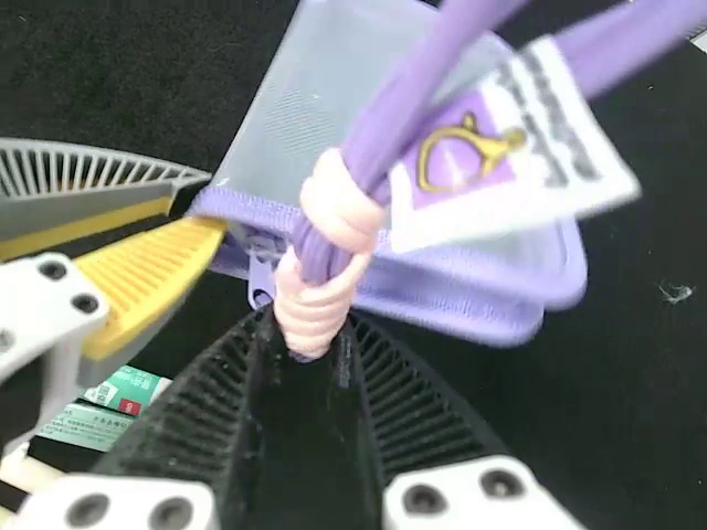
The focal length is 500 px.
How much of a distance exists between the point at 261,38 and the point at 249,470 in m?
0.26

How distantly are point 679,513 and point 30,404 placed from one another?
0.33 meters

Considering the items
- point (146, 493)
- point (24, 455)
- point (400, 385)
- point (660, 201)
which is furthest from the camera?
point (660, 201)

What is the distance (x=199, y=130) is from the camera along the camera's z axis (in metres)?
0.27

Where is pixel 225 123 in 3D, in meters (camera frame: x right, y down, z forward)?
(-0.065, -0.073, 0.272)

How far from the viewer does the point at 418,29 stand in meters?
0.29

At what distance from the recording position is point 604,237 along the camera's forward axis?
303mm

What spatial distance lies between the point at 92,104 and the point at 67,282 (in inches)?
7.37

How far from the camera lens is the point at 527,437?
271 millimetres

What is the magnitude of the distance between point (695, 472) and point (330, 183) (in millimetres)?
314

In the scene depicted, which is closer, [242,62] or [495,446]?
[495,446]

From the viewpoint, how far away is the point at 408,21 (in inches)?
11.61

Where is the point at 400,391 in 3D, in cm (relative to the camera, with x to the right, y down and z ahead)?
(1.1, 2.7, 9.9)

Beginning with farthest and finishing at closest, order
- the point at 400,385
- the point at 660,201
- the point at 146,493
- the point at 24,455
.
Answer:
the point at 660,201 > the point at 24,455 > the point at 400,385 > the point at 146,493

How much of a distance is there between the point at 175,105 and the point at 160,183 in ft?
0.41

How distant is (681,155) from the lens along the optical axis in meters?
0.32

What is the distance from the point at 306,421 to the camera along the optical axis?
0.823ft

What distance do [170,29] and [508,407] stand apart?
27.6 cm

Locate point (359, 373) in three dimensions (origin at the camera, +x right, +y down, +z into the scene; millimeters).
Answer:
(3, 25, 108)

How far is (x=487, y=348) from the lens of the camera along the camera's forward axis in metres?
0.28

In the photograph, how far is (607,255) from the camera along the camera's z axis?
0.30 metres

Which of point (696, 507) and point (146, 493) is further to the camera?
point (696, 507)

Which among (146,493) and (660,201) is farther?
(660,201)
